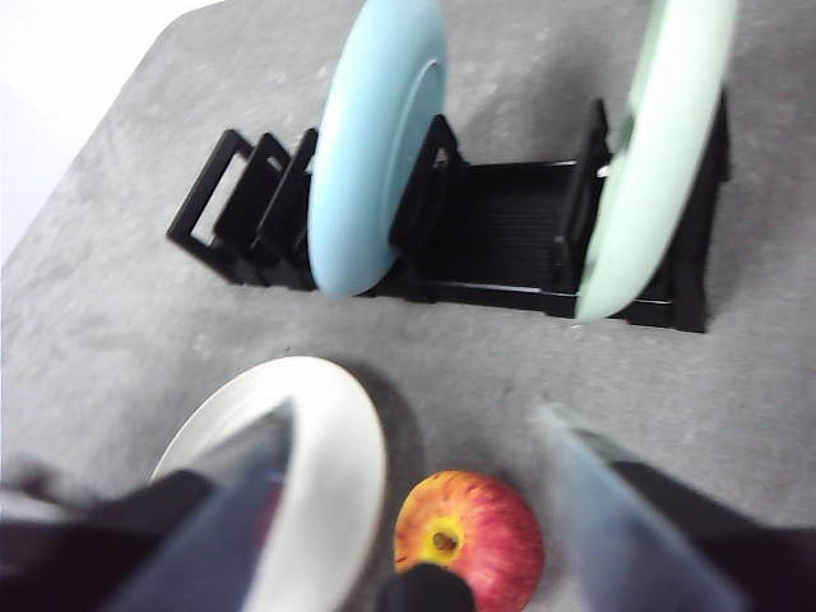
For the pale green plate at (652,153), the stationary target, which direction must the rack at (496,242) be moved horizontally in the image?
Options: right | left
-> right
In the image, does the apple at (478,537) appear to the left of the gripper?
Options: No | Yes
-> No
To drag the rack at (496,242) across to the apple at (478,537), does it go up or down in the image?
Options: up | down
-> down
